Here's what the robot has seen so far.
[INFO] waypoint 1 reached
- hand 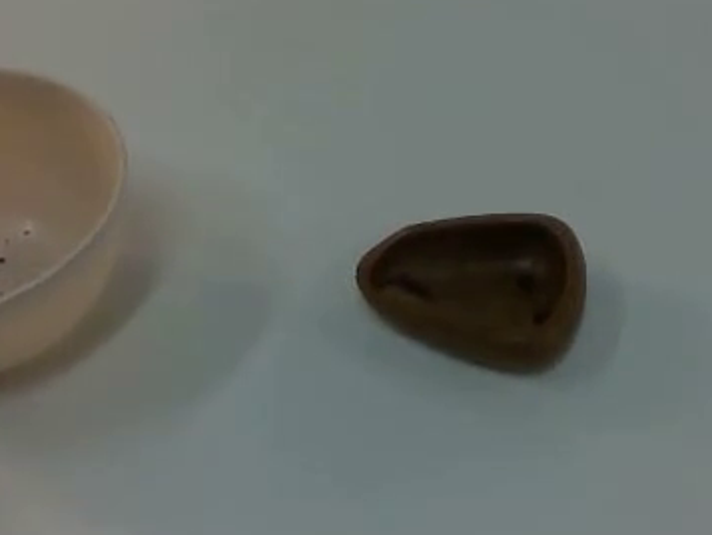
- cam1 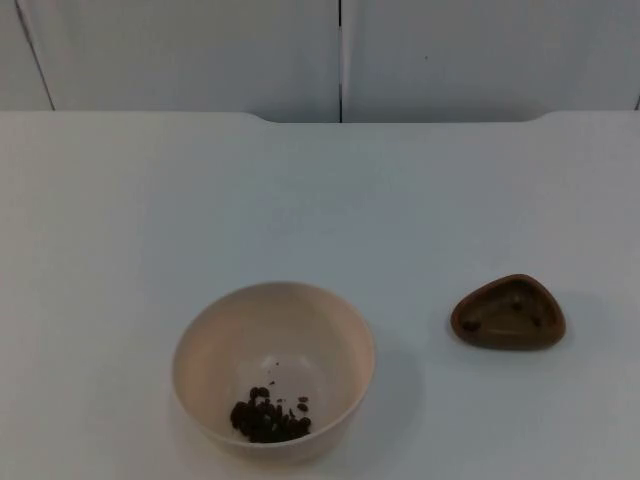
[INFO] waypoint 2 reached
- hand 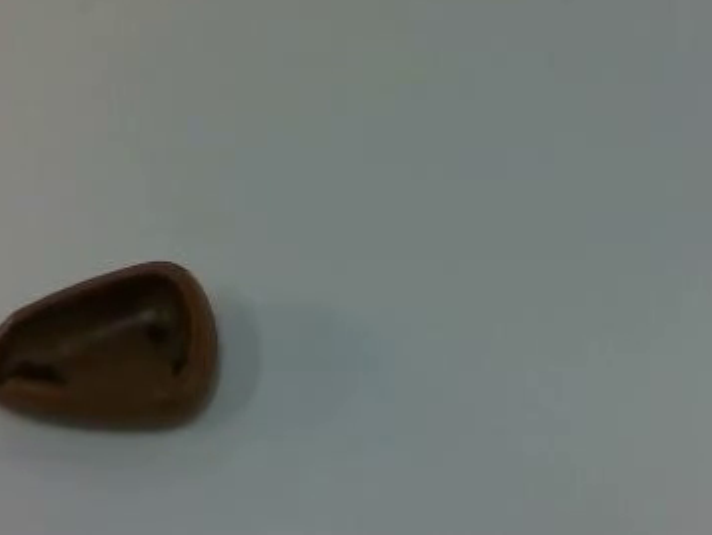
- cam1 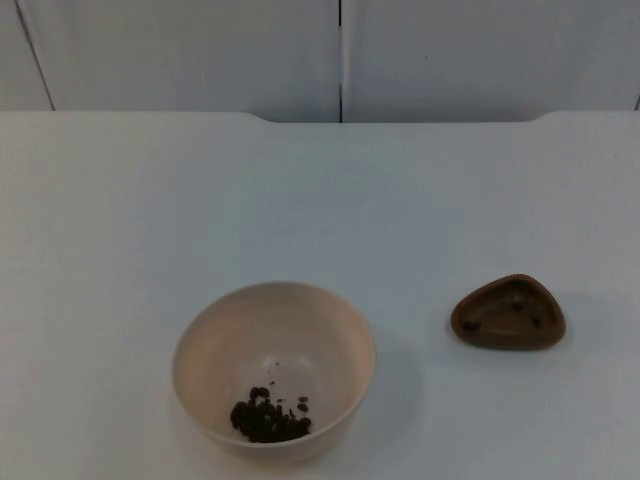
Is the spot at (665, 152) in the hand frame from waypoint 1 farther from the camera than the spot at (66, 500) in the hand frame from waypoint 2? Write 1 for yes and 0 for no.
1
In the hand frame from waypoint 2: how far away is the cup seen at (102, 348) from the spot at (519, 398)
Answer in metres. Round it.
Approx. 0.17 meters.
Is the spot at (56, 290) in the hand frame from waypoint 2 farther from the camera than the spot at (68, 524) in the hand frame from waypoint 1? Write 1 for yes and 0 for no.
1
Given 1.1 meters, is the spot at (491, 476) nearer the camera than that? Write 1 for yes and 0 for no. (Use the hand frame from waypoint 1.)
1
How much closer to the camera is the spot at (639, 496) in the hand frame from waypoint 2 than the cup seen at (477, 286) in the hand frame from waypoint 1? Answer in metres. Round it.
0.07 meters.
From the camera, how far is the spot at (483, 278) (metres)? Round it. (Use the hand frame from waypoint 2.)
Approx. 0.53 meters.
